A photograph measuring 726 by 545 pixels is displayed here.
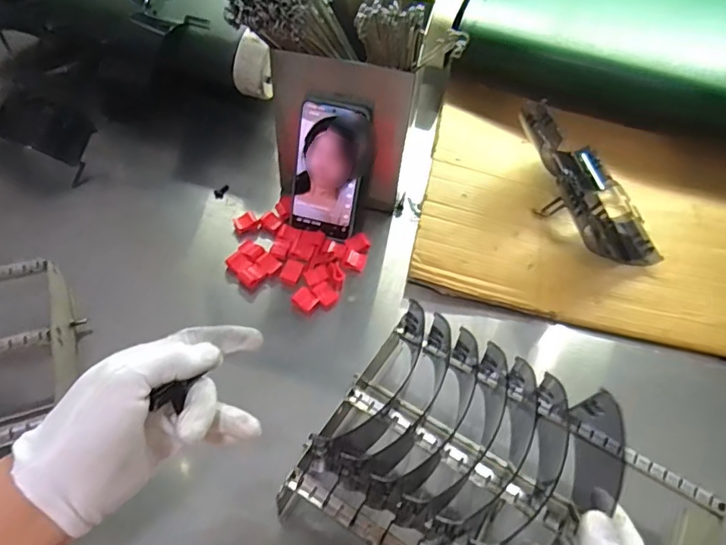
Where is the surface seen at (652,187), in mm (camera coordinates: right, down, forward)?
(387, -113, 728)

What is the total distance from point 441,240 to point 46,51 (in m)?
0.550

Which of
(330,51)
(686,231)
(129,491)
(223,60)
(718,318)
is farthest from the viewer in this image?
(223,60)

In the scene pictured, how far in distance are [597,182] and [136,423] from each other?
0.626 metres

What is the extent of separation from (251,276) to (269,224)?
0.084 m

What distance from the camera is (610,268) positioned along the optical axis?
0.644 meters

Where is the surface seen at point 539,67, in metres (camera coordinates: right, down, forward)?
(0.249, -0.290, 0.769)

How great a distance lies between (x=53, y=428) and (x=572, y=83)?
746 millimetres

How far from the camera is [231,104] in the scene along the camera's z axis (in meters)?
0.800

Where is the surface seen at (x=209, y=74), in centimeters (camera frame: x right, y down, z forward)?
(-21.8, -27.9, 75.3)

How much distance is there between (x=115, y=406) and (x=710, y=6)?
35.72 inches

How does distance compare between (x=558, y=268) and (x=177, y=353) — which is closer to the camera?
(x=177, y=353)

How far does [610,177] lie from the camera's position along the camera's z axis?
0.712 meters

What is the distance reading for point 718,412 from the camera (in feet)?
1.893

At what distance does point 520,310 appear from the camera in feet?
1.981

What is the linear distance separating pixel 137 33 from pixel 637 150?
0.687 m

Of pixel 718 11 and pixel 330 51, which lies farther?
pixel 718 11

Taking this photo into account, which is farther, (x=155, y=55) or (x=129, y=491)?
(x=155, y=55)

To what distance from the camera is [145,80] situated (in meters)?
0.698

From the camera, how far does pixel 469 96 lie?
0.841 meters

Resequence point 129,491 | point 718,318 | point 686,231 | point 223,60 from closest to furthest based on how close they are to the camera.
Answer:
point 129,491
point 718,318
point 686,231
point 223,60

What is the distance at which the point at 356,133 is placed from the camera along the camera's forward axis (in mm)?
581

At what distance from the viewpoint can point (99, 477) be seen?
0.285m
